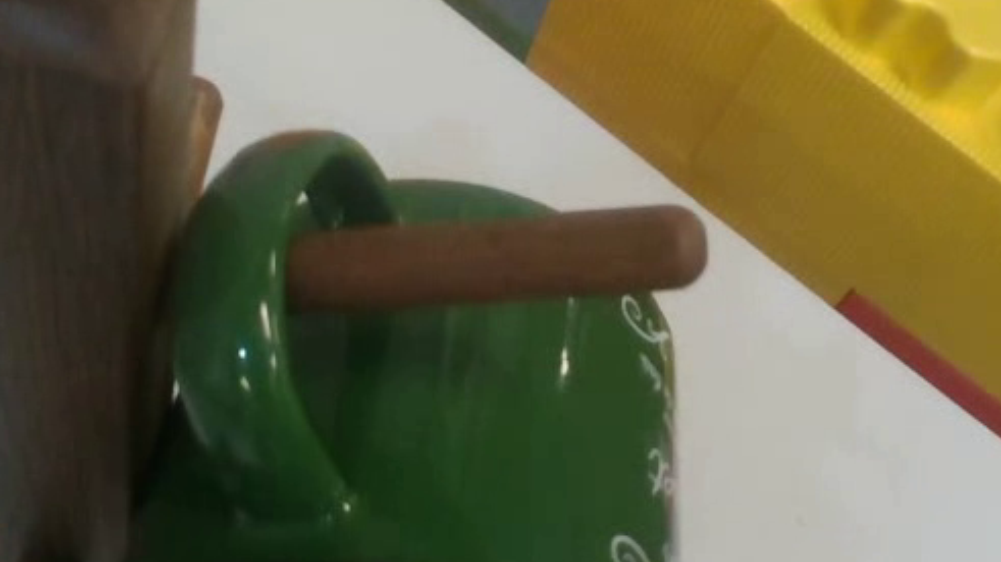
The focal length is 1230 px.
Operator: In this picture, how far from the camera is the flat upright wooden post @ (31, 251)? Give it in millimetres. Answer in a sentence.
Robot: The depth of the flat upright wooden post @ (31, 251) is 127 millimetres.
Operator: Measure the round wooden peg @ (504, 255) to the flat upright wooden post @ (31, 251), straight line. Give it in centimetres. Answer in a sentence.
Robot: The round wooden peg @ (504, 255) and the flat upright wooden post @ (31, 251) are 4.8 centimetres apart.
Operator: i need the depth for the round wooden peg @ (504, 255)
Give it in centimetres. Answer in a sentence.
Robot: In camera coordinates, the round wooden peg @ (504, 255) has a depth of 13.4 centimetres.
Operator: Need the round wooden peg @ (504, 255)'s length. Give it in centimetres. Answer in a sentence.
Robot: The longest side of the round wooden peg @ (504, 255) is approximately 4.8 centimetres.
